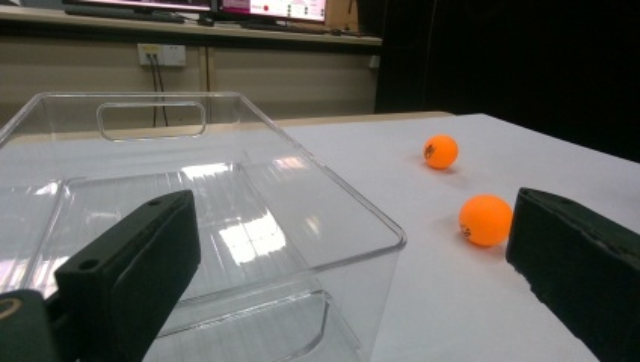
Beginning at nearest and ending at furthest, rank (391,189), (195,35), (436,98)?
(391,189) < (195,35) < (436,98)

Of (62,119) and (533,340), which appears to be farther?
(62,119)

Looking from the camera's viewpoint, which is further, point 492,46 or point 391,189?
point 492,46

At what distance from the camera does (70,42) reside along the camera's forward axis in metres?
1.178

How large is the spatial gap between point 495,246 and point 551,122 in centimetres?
90.5

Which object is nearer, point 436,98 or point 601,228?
point 601,228

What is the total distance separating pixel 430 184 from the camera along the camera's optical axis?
35.9 cm

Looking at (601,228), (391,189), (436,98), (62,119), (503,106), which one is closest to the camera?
(601,228)

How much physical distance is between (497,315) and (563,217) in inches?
6.45

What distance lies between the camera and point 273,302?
10.4cm

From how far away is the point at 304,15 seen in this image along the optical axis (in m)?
1.881

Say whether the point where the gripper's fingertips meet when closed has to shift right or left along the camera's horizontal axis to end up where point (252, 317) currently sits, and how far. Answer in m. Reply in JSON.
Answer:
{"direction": "left", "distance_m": 0.031}

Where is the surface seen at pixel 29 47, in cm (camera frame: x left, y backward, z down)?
(101.1, -113.2, -46.6)

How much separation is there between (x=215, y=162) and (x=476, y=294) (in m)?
0.267

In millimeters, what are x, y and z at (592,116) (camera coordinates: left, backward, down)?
(-717, -856, -170)

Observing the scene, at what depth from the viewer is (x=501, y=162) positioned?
441 mm

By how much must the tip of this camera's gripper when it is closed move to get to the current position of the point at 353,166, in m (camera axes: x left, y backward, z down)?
(-0.029, -0.267, -0.024)

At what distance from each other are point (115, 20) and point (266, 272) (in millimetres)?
1395

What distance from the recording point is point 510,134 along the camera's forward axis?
558 mm

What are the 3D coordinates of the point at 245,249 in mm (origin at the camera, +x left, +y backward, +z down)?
(53, -230, 48)

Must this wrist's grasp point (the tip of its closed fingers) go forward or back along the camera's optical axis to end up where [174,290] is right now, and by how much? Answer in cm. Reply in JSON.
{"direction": "back", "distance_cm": 3.9}

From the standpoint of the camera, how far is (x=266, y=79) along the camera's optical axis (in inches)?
62.29

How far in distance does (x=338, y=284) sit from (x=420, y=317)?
10.4cm

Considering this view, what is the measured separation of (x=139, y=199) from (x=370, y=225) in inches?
8.44

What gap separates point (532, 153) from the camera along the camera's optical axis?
0.486 meters

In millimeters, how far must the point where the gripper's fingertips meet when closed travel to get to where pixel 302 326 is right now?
47

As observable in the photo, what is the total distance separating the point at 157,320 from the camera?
68 millimetres
